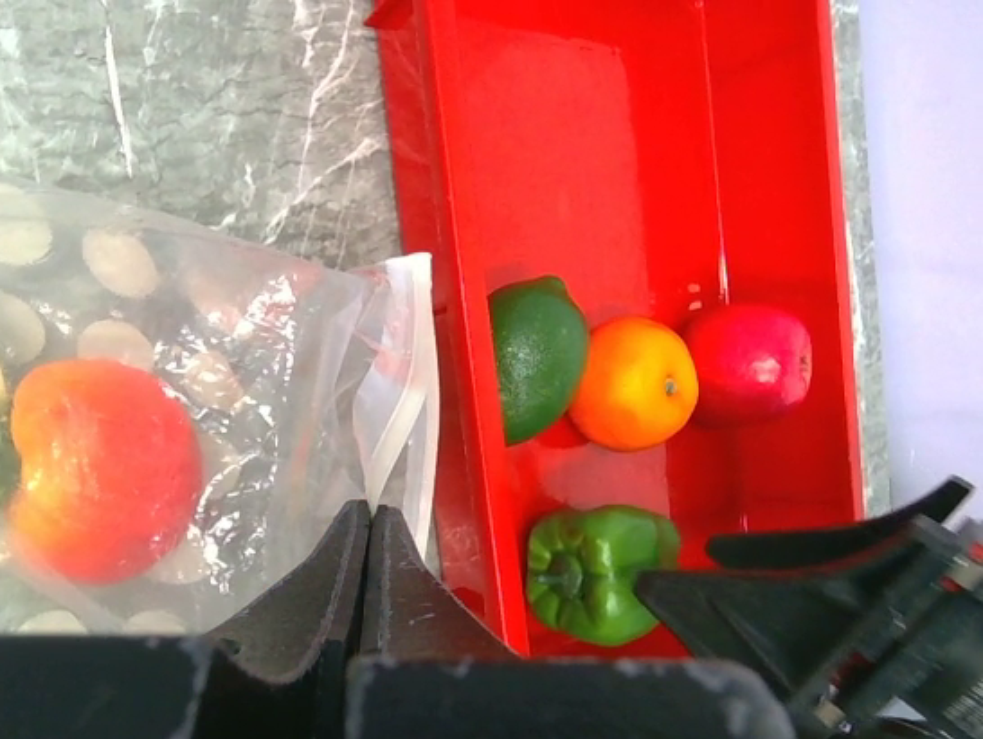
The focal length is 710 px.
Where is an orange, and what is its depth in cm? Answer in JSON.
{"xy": [636, 395], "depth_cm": 37.3}
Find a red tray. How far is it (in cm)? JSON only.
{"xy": [632, 148], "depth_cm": 44.1}
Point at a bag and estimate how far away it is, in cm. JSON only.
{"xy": [89, 467], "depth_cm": 22.7}
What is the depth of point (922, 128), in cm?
59.1
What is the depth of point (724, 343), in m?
0.418
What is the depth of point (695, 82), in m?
0.467
